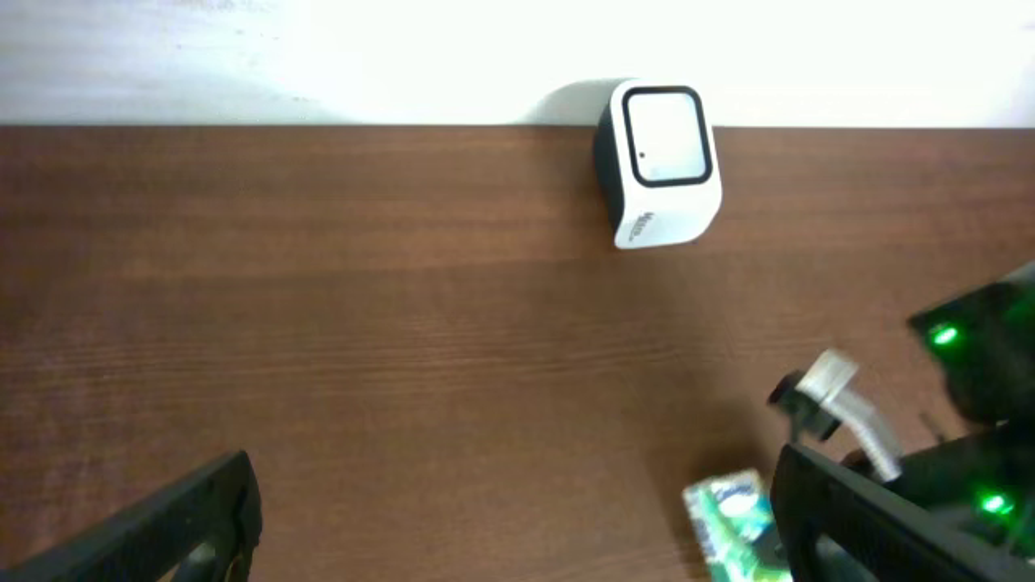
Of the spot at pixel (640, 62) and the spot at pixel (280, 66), the spot at pixel (640, 62) is higher.
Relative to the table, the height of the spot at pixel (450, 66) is 6.9 centimetres.
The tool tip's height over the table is 30.4 centimetres.
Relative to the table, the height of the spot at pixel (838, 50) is 10.8 centimetres.
